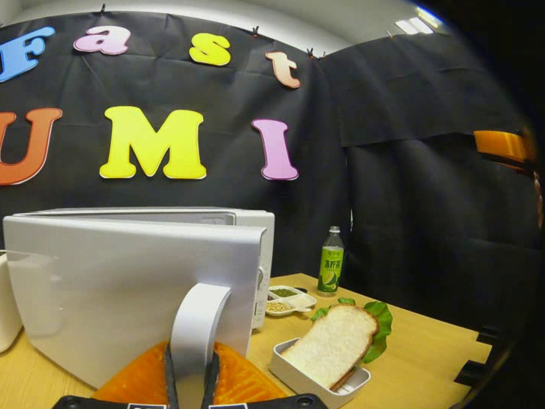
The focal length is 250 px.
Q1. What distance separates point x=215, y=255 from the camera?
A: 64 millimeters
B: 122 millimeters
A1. B

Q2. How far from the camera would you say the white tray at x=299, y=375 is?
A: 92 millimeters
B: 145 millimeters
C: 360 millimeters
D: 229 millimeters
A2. D

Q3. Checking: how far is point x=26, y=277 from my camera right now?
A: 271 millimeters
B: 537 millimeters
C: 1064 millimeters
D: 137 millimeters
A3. D

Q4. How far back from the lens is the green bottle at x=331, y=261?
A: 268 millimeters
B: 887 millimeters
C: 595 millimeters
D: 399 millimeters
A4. C

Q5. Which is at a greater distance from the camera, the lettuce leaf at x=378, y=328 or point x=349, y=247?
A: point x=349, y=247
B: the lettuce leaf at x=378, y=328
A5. A

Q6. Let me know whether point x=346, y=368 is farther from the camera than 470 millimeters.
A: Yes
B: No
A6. B

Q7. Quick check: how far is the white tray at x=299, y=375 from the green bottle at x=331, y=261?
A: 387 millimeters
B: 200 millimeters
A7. A

